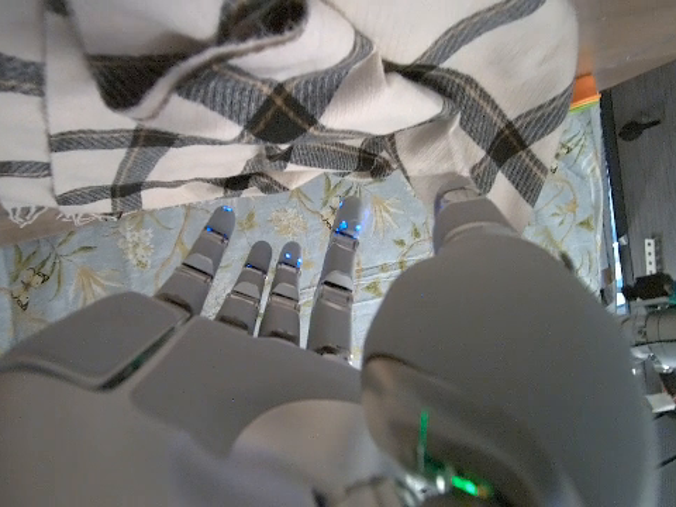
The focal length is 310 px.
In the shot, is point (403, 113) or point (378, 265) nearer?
point (403, 113)

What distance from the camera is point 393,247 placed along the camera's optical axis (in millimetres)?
825

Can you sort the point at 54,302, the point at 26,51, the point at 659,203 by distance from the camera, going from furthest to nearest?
the point at 659,203
the point at 54,302
the point at 26,51

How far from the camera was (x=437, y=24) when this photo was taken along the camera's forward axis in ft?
0.748

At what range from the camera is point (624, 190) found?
1.854 meters

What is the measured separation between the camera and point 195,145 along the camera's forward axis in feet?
1.076

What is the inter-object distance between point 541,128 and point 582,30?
109mm

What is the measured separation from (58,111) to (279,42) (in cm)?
16.0

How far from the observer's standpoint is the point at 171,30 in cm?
14.8

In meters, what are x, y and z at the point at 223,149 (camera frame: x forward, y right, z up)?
(0.376, -0.142, 0.117)

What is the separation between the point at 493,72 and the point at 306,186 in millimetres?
505

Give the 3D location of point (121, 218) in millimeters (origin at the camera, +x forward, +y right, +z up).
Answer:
(638, -469, 69)

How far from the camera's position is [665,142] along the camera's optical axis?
1.683 metres

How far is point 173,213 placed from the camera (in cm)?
66.8

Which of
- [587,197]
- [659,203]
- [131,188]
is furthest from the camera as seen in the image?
[659,203]

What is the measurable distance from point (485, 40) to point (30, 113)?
33.1 centimetres

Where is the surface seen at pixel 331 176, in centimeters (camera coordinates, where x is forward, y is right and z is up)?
(77.2, -2.0, 17.2)

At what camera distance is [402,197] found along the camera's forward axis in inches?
32.73

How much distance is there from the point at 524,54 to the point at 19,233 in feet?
2.463

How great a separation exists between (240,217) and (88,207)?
340 millimetres

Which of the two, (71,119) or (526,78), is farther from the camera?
(526,78)

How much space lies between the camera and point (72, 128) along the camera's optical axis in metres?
0.220
